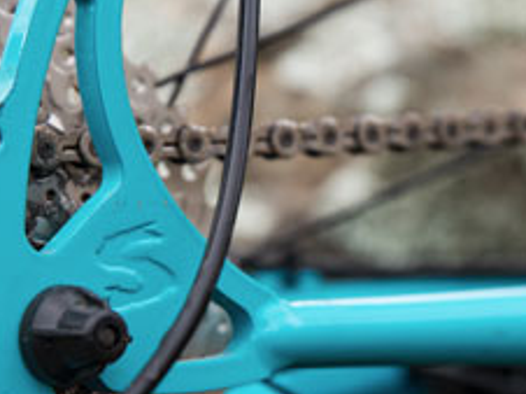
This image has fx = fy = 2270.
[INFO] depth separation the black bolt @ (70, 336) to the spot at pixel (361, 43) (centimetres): 49
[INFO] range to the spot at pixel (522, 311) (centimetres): 70
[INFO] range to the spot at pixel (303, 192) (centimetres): 103
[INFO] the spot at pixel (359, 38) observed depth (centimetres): 107
